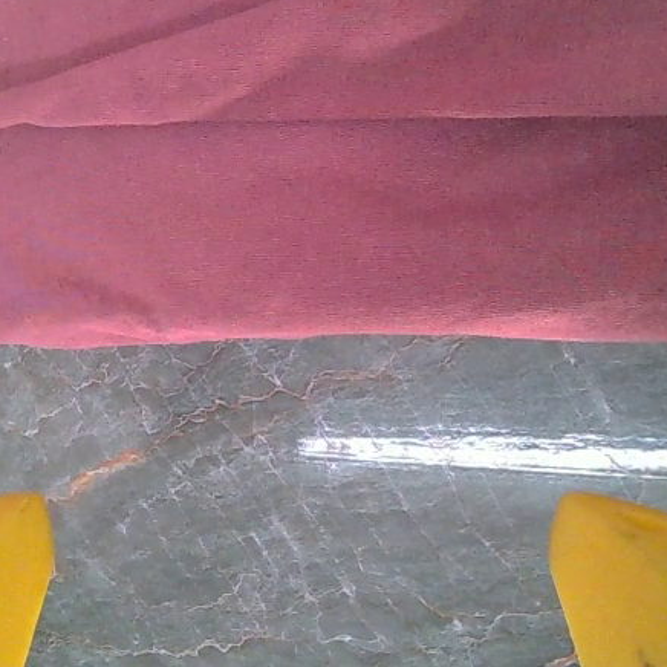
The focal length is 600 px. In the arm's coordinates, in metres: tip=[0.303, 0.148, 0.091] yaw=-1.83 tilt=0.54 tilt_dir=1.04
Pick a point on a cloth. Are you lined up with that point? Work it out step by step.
Cloth: pixel (80, 141)
Spot straight below the gripper: (444, 355)
Error right in the picture: about -0.118 m
Error up in the picture: about 0.050 m
Picture right, in the arm's axes = (cos(yaw), sin(yaw)) = (cos(-1.83), sin(-1.83)) = (-0.256, -0.967)
Picture up, in the arm's axes = (-sin(yaw), cos(yaw)) = (0.967, -0.256)
Move = error right * picture right + error up * picture up = -0.118 * (-0.256, -0.967) + 0.050 * (0.967, -0.256) = (0.079, 0.101) m
Target = tip + move = (0.303, 0.148) + (0.079, 0.101) = (0.382, 0.249) m
Length of the move = sqrt(0.079^2 + 0.101^2) = 0.128 m
Lined up (within 0.02 m)? 0.128 >= 0.02, so no
